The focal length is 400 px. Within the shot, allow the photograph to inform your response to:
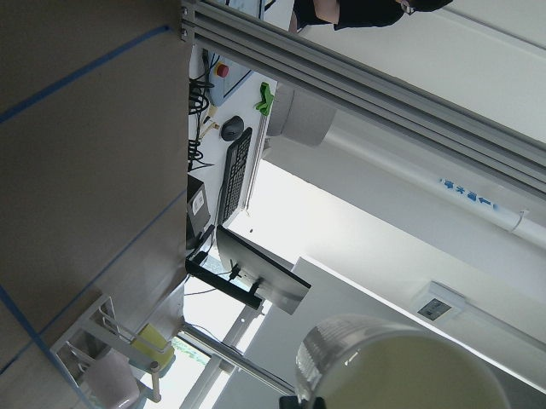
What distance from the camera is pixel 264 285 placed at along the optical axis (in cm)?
129.1

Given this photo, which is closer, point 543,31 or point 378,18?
point 378,18

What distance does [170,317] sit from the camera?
1275 mm

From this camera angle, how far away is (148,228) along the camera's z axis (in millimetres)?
798

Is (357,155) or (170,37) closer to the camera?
(170,37)

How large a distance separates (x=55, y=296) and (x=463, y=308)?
8.132 feet

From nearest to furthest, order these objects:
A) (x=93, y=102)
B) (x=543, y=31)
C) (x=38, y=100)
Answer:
(x=38, y=100) < (x=93, y=102) < (x=543, y=31)

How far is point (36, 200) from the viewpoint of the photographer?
0.48m

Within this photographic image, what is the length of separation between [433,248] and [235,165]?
1507 mm

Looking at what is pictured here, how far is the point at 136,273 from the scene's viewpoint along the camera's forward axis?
0.85 m

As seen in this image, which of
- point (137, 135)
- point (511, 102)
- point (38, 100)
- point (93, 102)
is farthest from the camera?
point (511, 102)

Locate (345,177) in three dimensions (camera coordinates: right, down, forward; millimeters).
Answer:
(457, -186, 2529)

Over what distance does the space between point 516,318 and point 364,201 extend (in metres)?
1.17

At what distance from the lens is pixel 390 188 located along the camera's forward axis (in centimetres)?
252.7

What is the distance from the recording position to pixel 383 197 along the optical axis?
2.49 m

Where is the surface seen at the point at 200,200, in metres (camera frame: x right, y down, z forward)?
(-0.202, -0.017, 1.104)

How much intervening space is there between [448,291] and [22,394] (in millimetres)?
2425

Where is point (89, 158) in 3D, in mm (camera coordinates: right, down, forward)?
(-245, -65, 528)

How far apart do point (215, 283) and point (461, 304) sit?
1847mm

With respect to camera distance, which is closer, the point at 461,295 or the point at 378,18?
the point at 378,18

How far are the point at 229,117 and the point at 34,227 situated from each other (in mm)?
761

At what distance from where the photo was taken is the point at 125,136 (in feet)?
1.90

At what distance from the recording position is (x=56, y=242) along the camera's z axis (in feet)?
1.81
